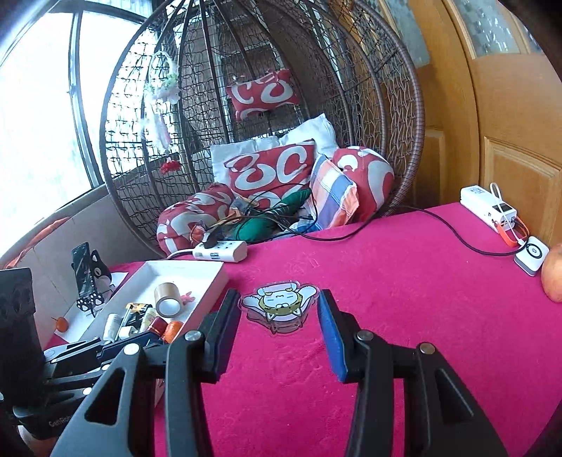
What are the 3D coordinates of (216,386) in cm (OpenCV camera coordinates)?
(-7.7, 18.4, 21.4)

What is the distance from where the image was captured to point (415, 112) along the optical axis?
374mm

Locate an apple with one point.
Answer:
[553, 274]

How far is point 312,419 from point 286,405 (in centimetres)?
3.4

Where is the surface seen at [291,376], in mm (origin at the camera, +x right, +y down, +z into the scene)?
(15, 158, 210)

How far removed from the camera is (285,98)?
31.58 inches

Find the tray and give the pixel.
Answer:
(211, 274)

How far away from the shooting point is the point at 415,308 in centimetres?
23.1

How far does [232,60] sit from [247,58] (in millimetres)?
71

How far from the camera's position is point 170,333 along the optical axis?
10.50 inches

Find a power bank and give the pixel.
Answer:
[488,209]

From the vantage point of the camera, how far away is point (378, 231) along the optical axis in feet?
1.30

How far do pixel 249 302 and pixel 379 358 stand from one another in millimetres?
76

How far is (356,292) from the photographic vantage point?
292mm

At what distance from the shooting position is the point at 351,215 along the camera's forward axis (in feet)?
1.41

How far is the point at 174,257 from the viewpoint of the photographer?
0.54 metres

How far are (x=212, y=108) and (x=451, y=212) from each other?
103.2 cm

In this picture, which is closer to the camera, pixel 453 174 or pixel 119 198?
pixel 453 174

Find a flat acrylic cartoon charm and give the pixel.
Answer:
[279,306]

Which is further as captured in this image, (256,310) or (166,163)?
(166,163)

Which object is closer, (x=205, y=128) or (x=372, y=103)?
(x=372, y=103)
